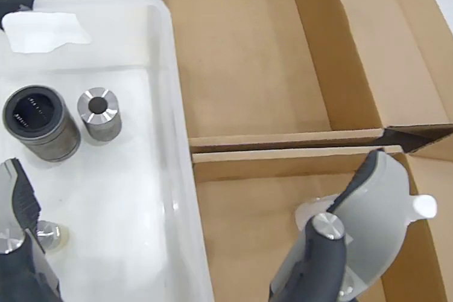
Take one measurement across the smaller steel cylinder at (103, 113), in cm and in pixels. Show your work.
Actual size ≈ 3.5 cm
Endpoints: (82, 122), (118, 107)
Apparent size = √((118 − 82)² + (122 − 107)²) = 39 px
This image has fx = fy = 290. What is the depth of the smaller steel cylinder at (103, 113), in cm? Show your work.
Depth = focal length × actual size / apparent size = 290 × 3.5 / 39 = 26.0 cm
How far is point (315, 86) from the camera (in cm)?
36.2
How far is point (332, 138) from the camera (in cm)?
26.8
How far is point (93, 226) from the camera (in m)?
0.284
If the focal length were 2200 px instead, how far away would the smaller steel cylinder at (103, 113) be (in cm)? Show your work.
Depth = focal length × actual size / apparent size = 2200 × 3.5 / 39 = 197.4 cm
